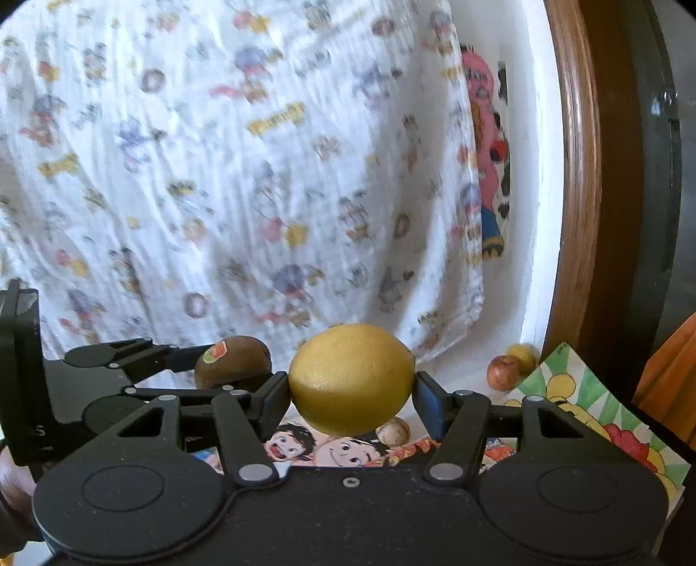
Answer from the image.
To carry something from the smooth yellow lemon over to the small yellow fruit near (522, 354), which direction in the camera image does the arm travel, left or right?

right

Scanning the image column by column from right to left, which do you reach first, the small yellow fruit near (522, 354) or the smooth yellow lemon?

the small yellow fruit

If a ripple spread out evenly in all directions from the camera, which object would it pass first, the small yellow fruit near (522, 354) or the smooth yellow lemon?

the smooth yellow lemon

